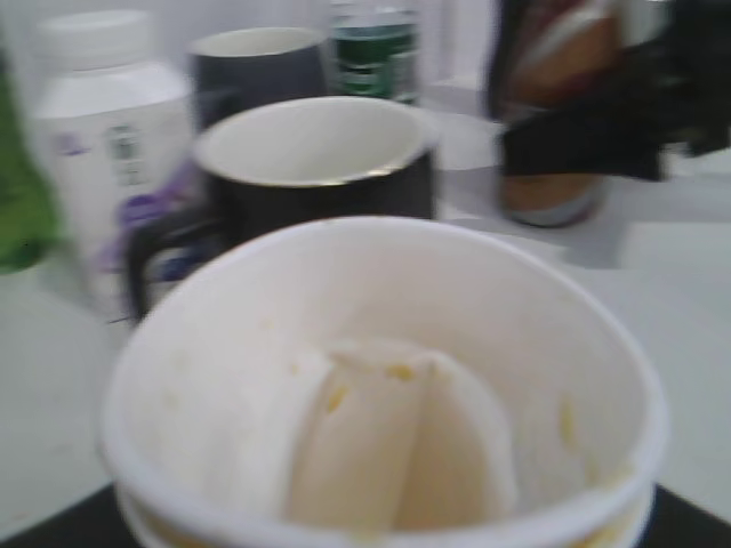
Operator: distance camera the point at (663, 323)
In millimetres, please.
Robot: 222 mm
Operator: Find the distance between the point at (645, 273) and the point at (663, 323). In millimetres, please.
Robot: 36 mm
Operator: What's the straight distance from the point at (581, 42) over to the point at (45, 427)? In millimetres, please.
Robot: 256 mm
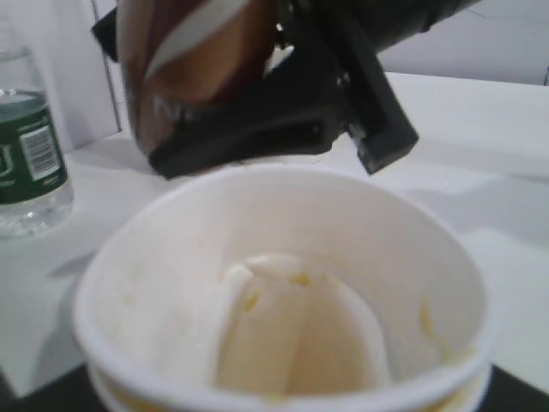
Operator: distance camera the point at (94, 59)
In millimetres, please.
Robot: 424 mm
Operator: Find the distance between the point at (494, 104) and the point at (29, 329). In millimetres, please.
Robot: 508 mm
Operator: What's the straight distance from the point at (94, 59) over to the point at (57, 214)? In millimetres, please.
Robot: 207 mm
